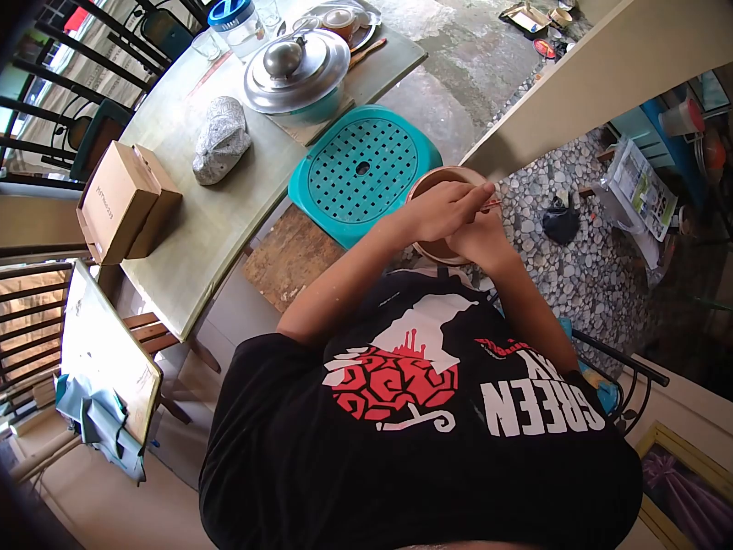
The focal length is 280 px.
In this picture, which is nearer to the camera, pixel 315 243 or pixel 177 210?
pixel 177 210

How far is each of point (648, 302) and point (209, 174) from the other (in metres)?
2.899

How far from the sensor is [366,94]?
0.647 meters

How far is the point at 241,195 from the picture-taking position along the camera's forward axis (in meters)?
0.687

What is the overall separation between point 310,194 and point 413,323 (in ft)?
1.311

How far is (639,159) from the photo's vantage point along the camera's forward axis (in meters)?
1.018

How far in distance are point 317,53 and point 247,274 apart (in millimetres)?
911

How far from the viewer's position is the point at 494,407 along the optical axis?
18.6 centimetres

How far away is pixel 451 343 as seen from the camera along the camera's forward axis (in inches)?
10.93

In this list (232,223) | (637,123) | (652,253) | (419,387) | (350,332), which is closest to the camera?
(419,387)

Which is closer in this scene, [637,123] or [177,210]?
[177,210]

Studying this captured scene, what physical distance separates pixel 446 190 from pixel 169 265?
0.832 meters

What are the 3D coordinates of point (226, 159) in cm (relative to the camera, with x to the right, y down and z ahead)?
(-35.9, -28.7, 60.6)

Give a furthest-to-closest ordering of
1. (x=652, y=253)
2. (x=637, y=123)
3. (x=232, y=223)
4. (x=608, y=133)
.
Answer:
(x=608, y=133) > (x=652, y=253) > (x=637, y=123) > (x=232, y=223)

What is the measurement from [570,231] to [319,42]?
5.607 ft

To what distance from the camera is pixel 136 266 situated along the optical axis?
744mm

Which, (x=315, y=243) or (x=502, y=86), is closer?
(x=315, y=243)

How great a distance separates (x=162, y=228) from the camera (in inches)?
27.79

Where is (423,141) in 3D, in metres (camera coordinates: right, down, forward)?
(0.125, -0.298, 0.570)

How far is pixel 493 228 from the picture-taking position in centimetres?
37.0

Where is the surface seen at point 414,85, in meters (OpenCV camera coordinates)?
(0.268, -1.129, 1.384)

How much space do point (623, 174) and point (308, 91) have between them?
1683mm

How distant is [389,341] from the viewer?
0.995 ft
